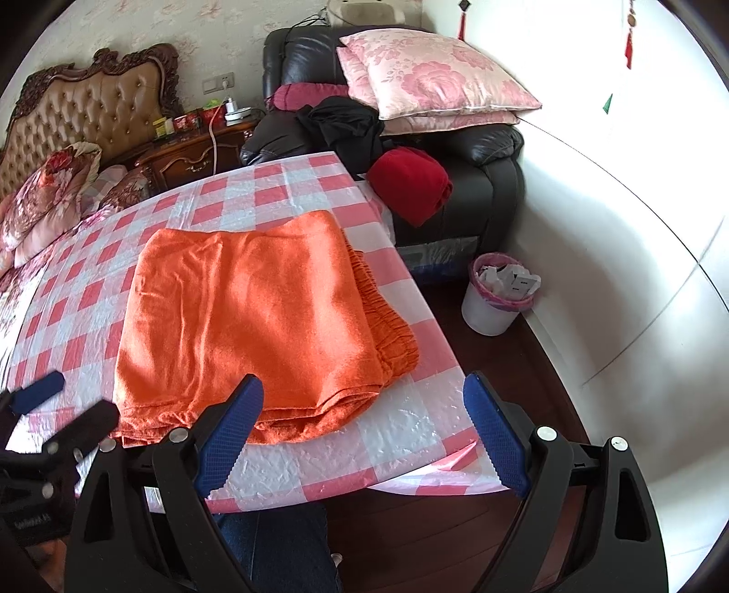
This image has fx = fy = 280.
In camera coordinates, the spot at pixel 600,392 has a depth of 0.628 m.
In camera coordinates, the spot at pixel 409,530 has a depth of 0.583 m.
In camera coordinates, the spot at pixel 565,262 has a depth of 0.725 m.
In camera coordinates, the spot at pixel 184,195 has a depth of 0.447 m.
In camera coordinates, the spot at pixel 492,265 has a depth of 0.947 m.
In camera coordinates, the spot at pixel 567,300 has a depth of 0.748 m.
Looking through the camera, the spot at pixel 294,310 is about 0.235 m away.
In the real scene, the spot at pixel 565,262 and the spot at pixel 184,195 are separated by 1.039 m, point to point.
